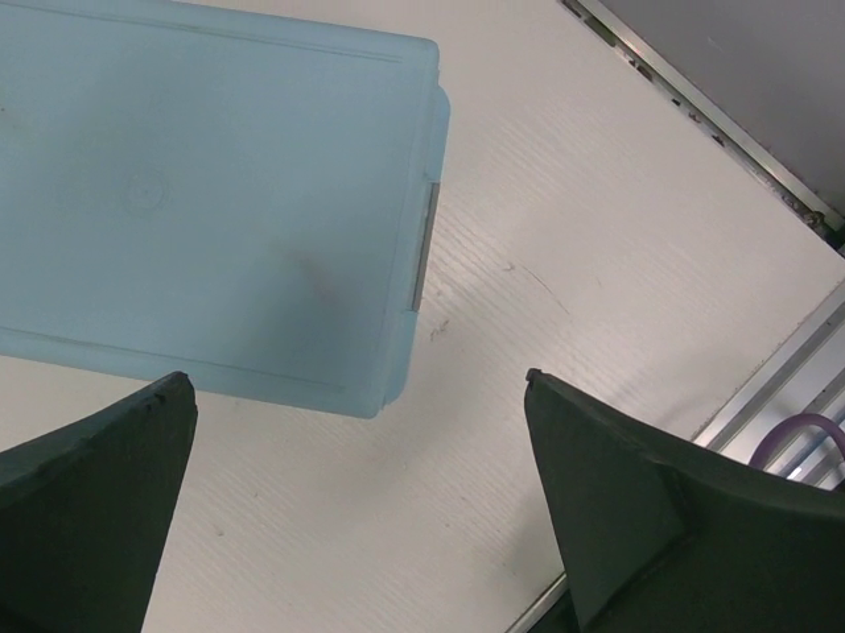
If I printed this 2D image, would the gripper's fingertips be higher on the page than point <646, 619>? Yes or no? Yes.
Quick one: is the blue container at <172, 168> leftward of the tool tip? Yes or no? Yes
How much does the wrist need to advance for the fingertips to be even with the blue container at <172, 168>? 17 cm.
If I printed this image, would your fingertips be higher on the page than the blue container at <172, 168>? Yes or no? No.
